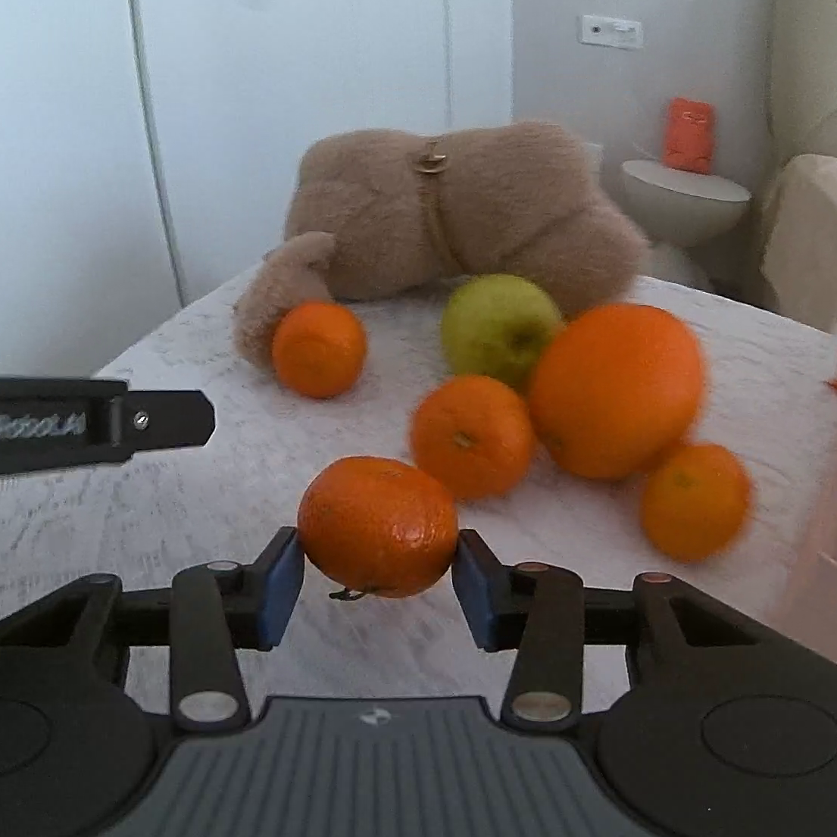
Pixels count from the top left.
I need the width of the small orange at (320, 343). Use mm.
about 44mm
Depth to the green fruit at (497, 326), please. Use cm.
about 23.5cm
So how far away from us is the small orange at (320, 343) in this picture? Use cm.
about 25.4cm
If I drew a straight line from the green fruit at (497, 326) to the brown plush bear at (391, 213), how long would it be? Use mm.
about 98mm
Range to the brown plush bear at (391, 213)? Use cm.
about 29.1cm
